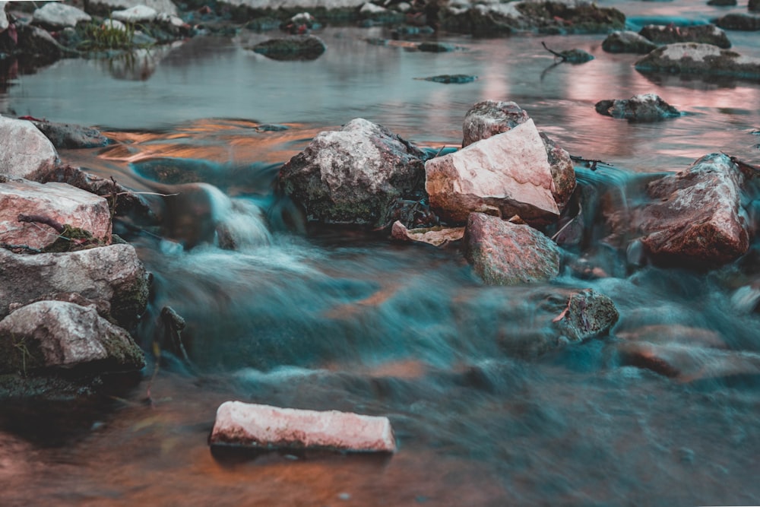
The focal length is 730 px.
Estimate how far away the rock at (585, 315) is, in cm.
405.5
